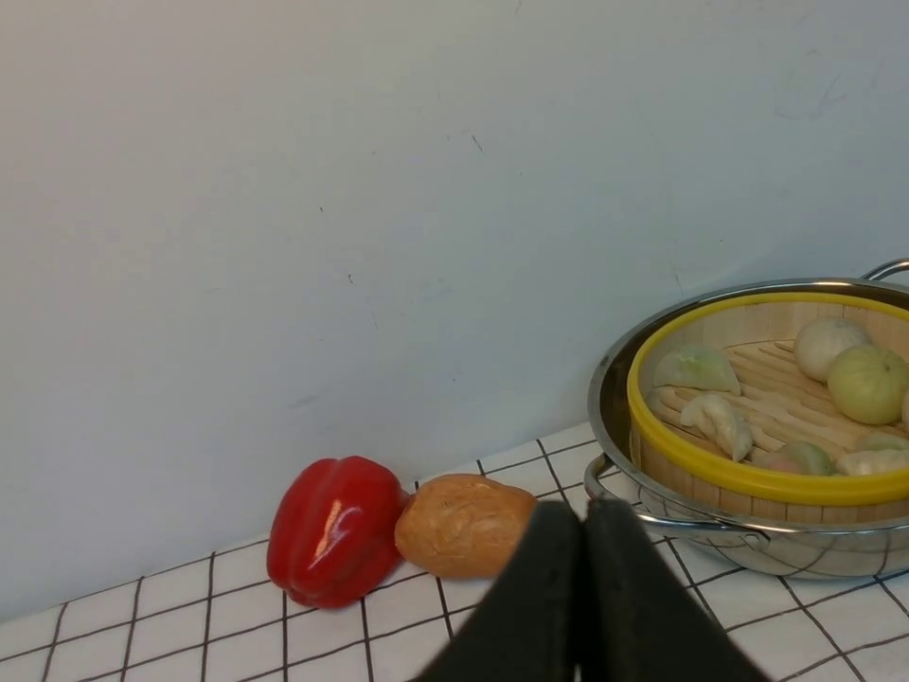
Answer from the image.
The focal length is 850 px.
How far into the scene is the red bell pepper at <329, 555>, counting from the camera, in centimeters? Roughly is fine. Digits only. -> 51
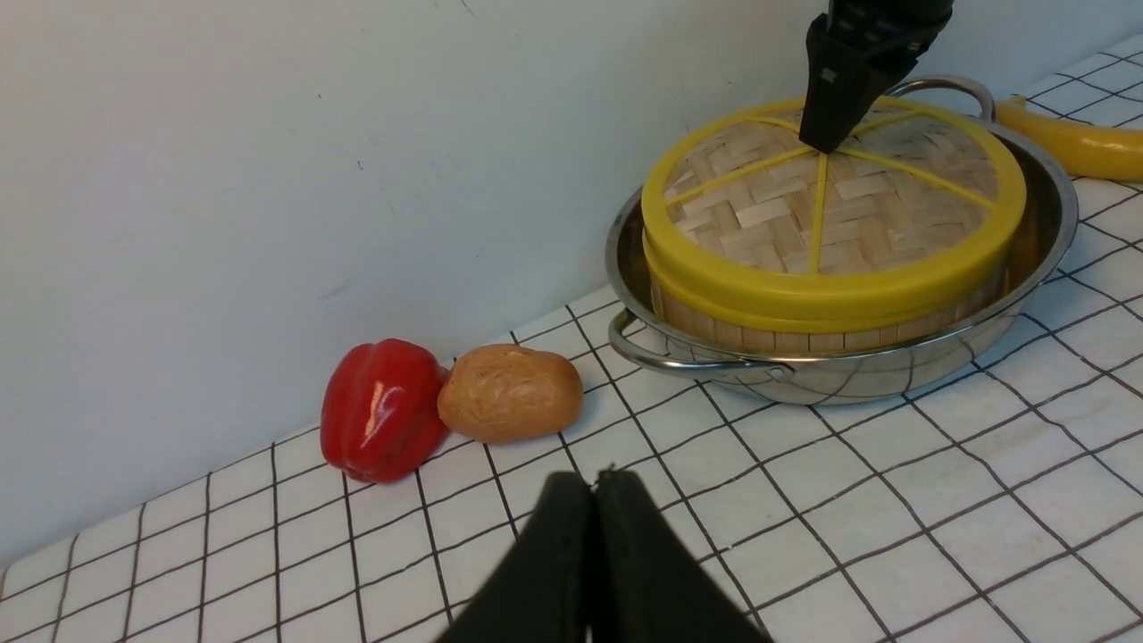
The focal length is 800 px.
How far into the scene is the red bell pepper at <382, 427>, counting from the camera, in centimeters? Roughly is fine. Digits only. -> 50
